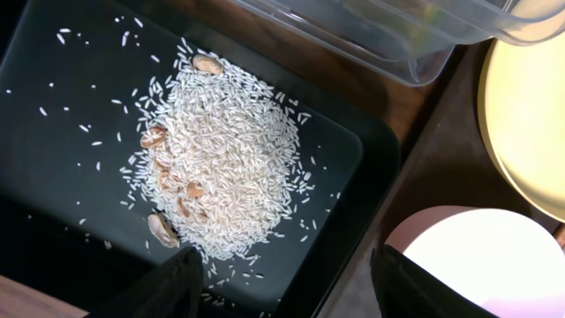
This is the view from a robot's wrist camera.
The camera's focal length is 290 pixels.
Q: Kindly provide the distance between the spot at pixel (216, 74) and the spot at pixel (445, 117). (in inches)
A: The estimated distance from the spot at pixel (445, 117) to the spot at pixel (216, 74) is 6.6 inches.
Q: how far the spot at pixel (199, 181) from the spot at pixel (269, 165)
(in inches)
A: Going straight from the spot at pixel (199, 181) to the spot at pixel (269, 165) covers 2.0 inches.
Q: Range to the spot at pixel (216, 74) (inches)?
A: Looking through the camera, the spot at pixel (216, 74) is about 7.7 inches away.
Q: i need the depth for the spot at pixel (199, 181)
(in inches)
A: Measured from the camera, the spot at pixel (199, 181) is 7.9 inches away.
Q: If I'm looking through this camera, how far away is the spot at pixel (246, 82) (inches)?
A: The camera sees the spot at pixel (246, 82) at a depth of 7.8 inches.
Q: What's the z-distance of the spot at pixel (80, 45) from the camera (inches)?
A: Along the camera's viewing axis, the spot at pixel (80, 45) is 7.5 inches out.
